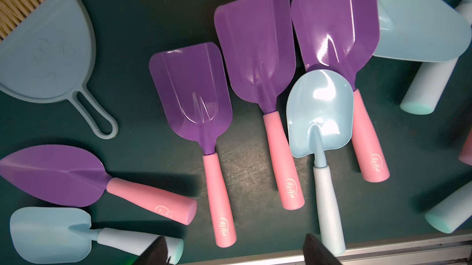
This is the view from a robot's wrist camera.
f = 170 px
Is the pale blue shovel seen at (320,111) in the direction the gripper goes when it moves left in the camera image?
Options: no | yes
no
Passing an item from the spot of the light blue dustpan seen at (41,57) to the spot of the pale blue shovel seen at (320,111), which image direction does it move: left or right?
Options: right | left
right
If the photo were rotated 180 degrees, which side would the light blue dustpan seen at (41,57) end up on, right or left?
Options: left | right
right
